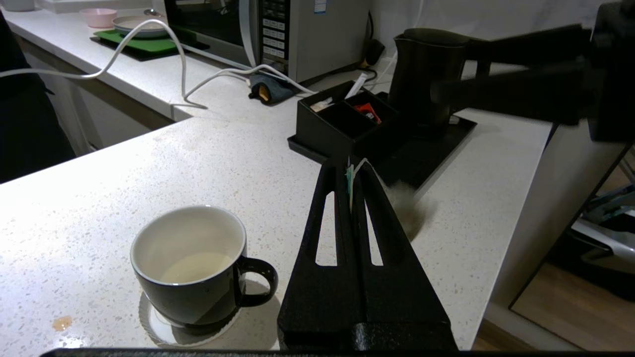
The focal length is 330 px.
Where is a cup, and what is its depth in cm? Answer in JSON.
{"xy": [190, 261], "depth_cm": 31.4}
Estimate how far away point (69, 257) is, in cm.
35.3
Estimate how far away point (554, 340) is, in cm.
109.7
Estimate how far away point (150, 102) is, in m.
0.73
